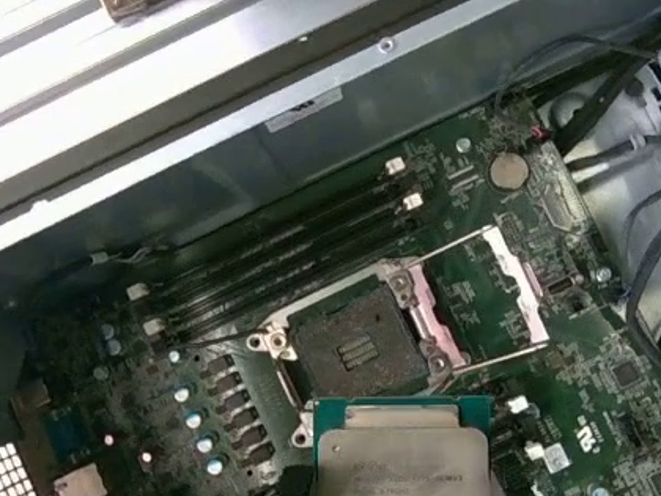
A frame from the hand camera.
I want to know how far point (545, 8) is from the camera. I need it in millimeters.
Approximately 242 mm.

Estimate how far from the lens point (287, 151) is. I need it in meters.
Approximately 0.271 m.

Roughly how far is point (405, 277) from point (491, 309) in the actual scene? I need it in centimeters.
Approximately 4.9 cm.

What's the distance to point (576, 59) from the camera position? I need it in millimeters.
Approximately 333 mm.

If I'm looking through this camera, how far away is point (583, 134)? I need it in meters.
Approximately 0.337 m.

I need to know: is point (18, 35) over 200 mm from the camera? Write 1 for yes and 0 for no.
1

